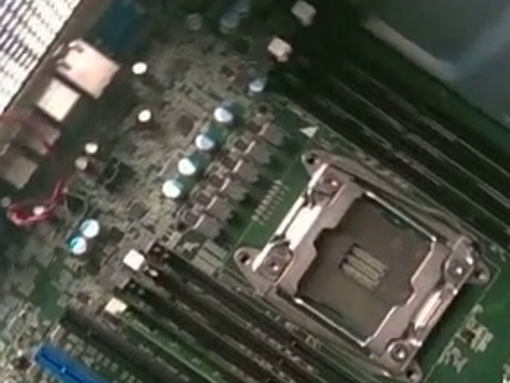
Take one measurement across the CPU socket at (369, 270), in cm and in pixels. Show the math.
Actual span ≈ 8.5 cm
Opposite edges: (287, 214), (440, 318)
Span in pixels = √((440 − 287)² + (318 − 214)²) = 185 px
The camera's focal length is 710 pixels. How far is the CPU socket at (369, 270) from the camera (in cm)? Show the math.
Depth = focal length × actual span ÷ span in pixels = 710 × 8.5 ÷ 185 = 32.6 cm
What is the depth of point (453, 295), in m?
0.326
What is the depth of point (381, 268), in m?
0.329
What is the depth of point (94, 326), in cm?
32.2
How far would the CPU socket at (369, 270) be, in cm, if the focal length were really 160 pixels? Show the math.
Depth = focal length × actual span ÷ span in pixels = 160 × 8.5 ÷ 185 = 7.4 cm
